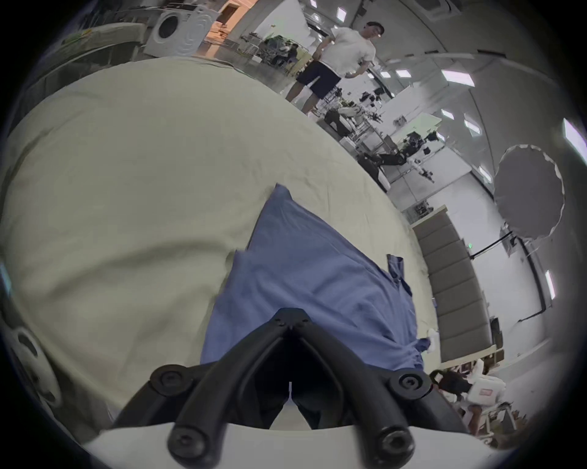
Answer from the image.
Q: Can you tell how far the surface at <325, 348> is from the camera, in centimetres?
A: It's about 7 centimetres away.
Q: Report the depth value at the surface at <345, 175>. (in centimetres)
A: Close to 64 centimetres.
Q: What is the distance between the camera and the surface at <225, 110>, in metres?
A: 0.34 metres from the camera.
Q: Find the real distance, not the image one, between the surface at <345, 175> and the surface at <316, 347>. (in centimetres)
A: roughly 67 centimetres
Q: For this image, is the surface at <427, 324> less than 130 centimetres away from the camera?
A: yes
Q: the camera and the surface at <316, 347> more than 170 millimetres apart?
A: no
